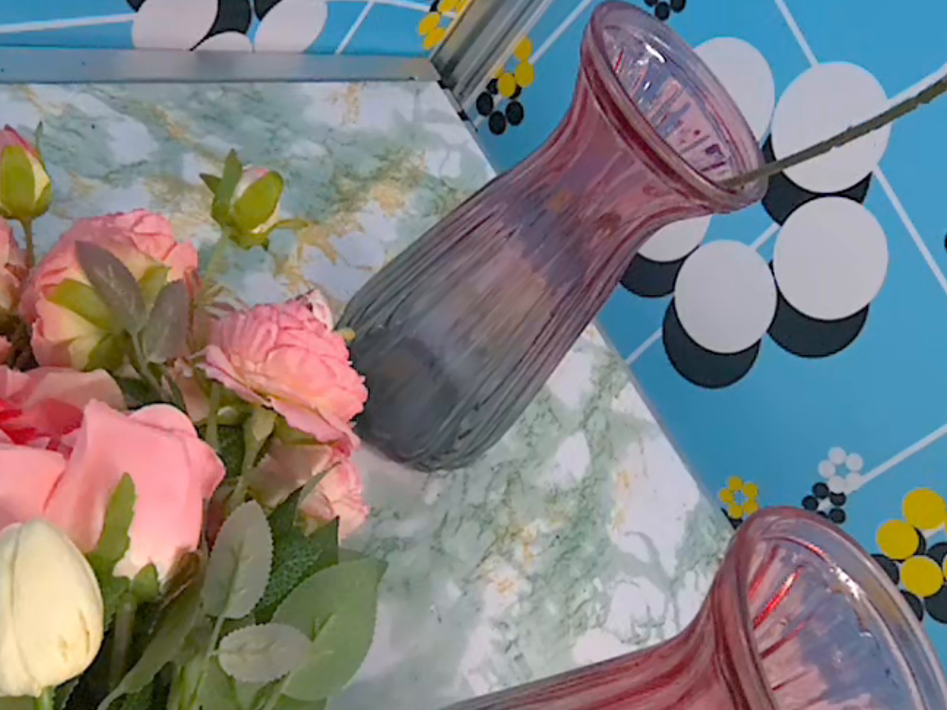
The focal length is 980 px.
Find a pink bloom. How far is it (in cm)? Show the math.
Location: (276, 352)
Endpoints: (226, 314), (366, 401)
Span in pixels = √((366 - 226)² + (401 - 314)²) = 165 px
Actual span ≈ 6.1 cm
Depth = focal length · actual span / span in pixels = 980 · 6.1 / 165 = 36.2 cm
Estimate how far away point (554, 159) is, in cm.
41.7
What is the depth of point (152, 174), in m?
0.520
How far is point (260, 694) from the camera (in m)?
0.344
